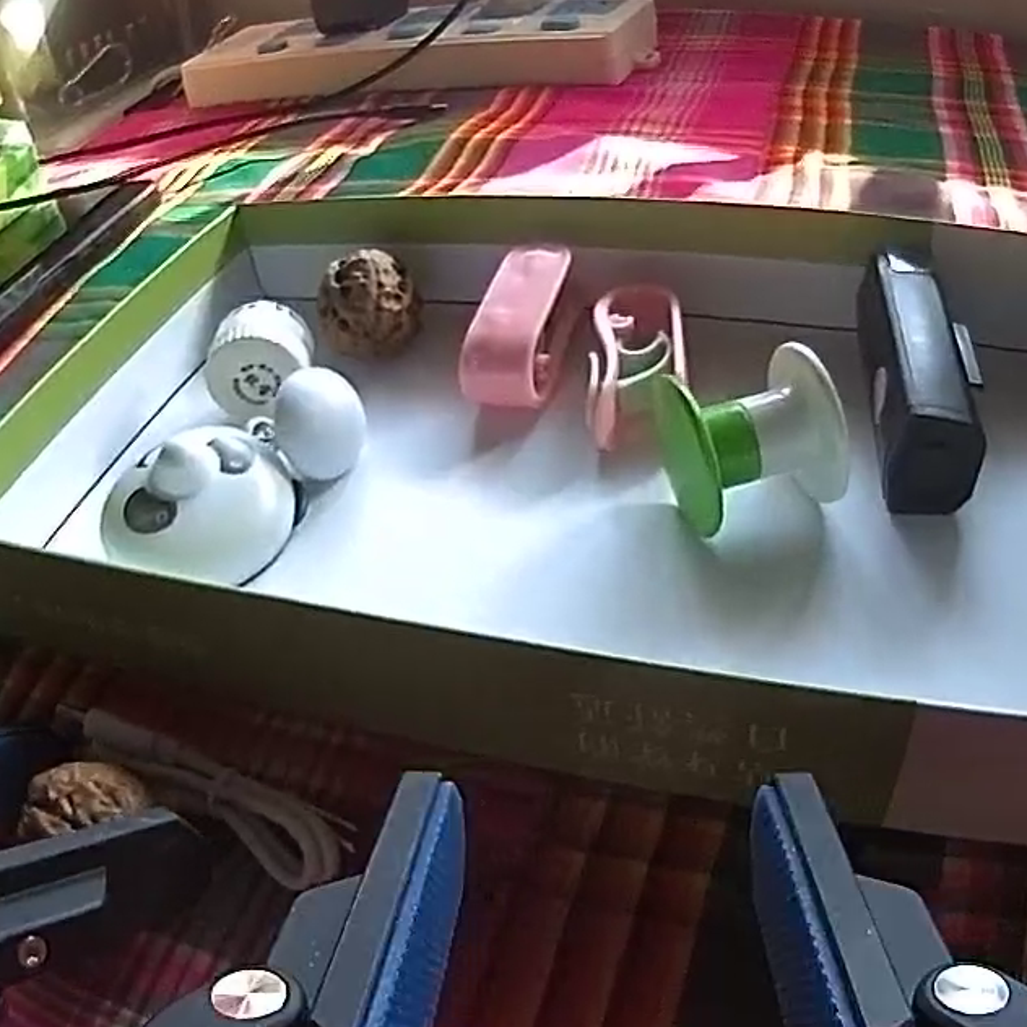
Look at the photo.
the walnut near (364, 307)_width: 0.027 metres
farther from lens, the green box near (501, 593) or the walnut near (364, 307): the walnut
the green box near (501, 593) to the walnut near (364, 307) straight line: 0.094 metres
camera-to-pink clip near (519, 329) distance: 0.229 metres
